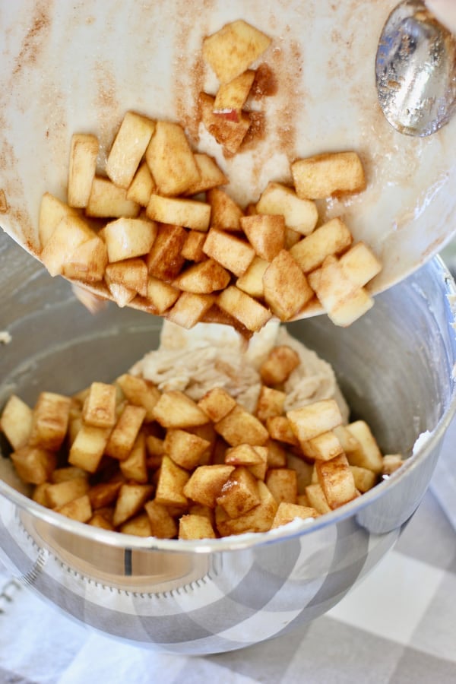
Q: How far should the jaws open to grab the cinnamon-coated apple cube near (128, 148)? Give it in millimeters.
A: 13mm
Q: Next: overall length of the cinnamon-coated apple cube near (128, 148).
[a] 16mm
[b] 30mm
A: b
